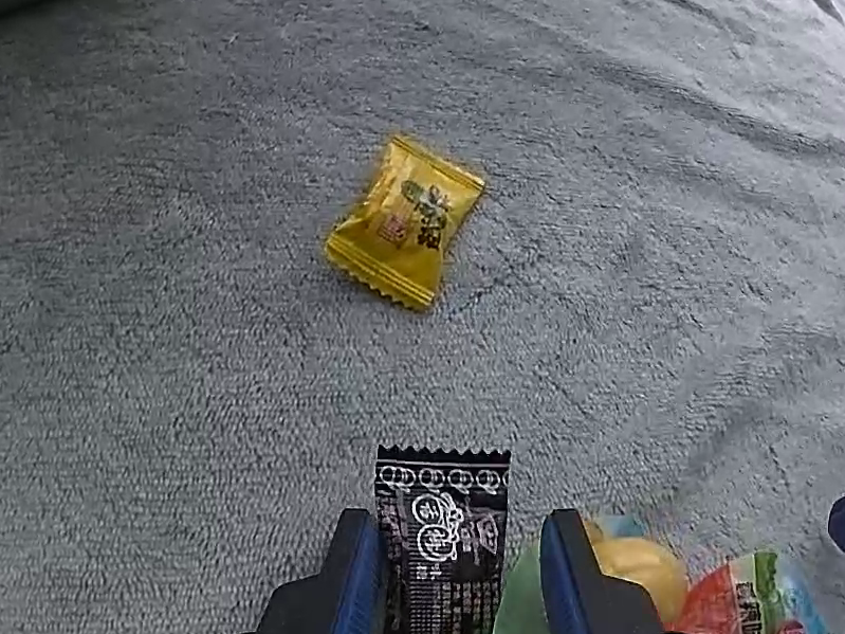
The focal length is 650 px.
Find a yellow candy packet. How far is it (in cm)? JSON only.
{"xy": [393, 241], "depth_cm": 14.9}
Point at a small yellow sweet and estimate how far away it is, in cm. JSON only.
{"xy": [645, 562], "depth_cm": 12.6}
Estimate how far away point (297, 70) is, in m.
0.174
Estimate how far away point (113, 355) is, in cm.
12.6
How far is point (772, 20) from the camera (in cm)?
29.1
